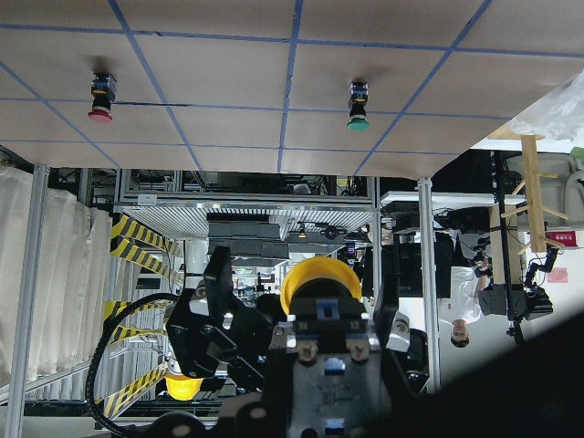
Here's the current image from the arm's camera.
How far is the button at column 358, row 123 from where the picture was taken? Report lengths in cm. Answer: ~74.2 cm
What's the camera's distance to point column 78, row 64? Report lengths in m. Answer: ~0.699 m
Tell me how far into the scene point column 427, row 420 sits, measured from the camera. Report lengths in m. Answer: ~0.128 m
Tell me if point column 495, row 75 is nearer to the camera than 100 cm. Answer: yes
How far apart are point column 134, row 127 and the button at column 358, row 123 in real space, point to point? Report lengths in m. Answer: ~0.531 m
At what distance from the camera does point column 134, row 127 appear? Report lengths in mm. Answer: ~970 mm
